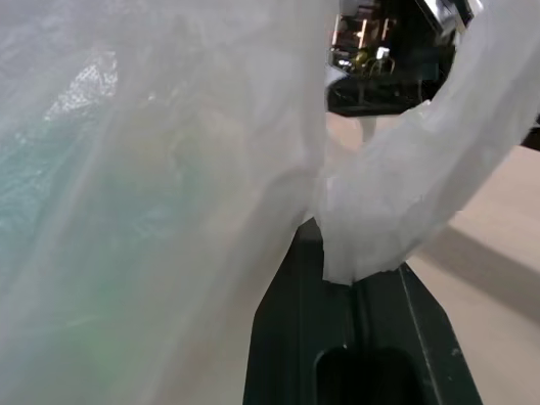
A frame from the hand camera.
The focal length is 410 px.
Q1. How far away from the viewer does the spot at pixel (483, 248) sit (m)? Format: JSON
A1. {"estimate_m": 0.324}

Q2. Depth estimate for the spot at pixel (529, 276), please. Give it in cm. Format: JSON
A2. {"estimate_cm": 29.0}

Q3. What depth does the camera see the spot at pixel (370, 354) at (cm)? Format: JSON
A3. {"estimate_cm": 5.9}

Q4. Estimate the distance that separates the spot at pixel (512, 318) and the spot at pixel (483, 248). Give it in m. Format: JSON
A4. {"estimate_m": 0.087}

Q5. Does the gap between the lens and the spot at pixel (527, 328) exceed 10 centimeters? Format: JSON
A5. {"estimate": true}

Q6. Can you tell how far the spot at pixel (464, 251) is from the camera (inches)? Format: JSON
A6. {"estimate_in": 12.6}

